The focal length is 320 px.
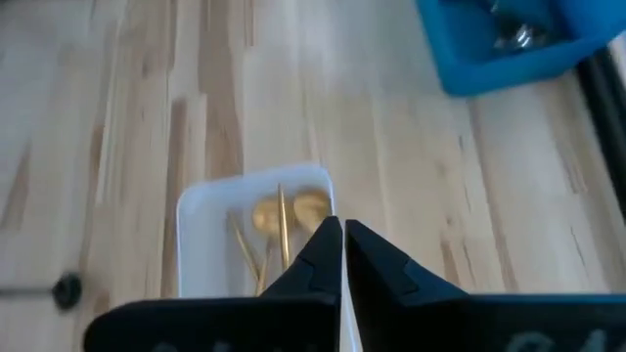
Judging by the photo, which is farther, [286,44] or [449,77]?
[286,44]

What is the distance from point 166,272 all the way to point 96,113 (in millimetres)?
219

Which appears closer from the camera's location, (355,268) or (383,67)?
(355,268)

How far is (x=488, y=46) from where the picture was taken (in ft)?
0.998

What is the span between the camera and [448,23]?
31.8 cm

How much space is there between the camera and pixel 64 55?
1.366ft

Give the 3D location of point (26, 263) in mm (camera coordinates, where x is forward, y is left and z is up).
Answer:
(346, 323, -97)

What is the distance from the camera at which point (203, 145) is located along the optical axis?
0.341 m

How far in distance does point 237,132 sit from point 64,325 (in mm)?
264

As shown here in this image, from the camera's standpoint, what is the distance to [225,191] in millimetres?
277

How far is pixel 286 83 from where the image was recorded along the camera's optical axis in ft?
1.116

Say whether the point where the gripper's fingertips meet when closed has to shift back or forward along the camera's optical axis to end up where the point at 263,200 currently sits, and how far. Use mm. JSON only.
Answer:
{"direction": "forward", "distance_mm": 186}

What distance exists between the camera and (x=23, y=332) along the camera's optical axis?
0.326 meters

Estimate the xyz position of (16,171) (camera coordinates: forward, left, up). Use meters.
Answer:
(0.381, 0.369, 0.005)

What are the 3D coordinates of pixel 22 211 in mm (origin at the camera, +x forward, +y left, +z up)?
(364, 345, -42)

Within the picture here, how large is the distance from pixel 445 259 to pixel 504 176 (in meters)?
0.089

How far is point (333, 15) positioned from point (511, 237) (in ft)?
0.937

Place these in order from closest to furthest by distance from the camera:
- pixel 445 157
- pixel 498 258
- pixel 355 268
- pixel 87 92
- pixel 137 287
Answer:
pixel 355 268
pixel 498 258
pixel 445 157
pixel 137 287
pixel 87 92

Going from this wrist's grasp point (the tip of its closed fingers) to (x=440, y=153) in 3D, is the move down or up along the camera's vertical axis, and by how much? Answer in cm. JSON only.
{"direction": "up", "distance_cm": 4.0}

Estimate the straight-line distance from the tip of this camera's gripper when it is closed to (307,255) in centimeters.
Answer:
3.7

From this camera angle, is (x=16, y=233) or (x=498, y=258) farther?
(x=16, y=233)

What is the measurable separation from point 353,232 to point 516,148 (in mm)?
253

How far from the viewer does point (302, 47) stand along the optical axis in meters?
0.348

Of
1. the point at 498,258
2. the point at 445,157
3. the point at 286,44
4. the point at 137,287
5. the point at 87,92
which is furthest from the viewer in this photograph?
the point at 87,92

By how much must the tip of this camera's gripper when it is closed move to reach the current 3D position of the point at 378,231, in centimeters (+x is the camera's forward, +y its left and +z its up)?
(17.5, -4.2, -3.1)

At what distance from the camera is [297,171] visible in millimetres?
267

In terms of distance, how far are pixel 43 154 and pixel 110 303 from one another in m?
0.209
